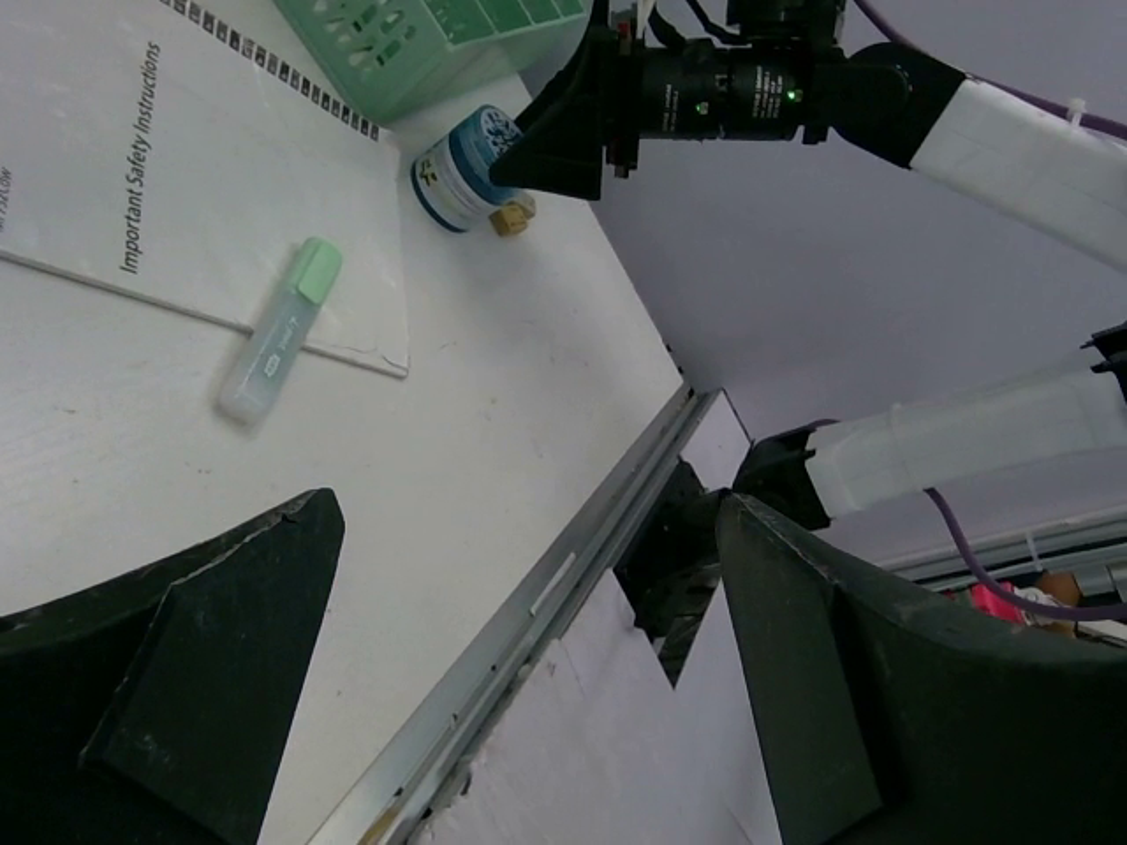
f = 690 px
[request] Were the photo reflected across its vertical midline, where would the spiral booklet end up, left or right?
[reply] right
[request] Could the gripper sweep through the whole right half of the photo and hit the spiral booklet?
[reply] no
